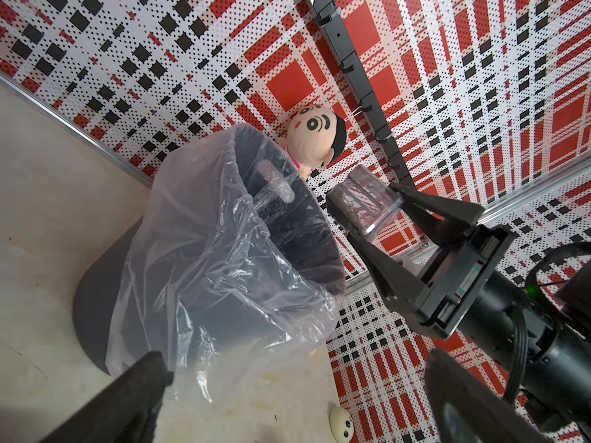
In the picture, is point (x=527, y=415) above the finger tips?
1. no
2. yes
1. no
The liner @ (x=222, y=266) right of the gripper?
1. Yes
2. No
2. No
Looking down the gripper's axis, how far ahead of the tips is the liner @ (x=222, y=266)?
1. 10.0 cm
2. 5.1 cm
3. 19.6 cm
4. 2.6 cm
1. 10.0 cm
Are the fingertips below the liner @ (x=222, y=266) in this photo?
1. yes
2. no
1. yes
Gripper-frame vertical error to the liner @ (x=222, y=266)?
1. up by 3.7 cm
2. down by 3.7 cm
2. down by 3.7 cm
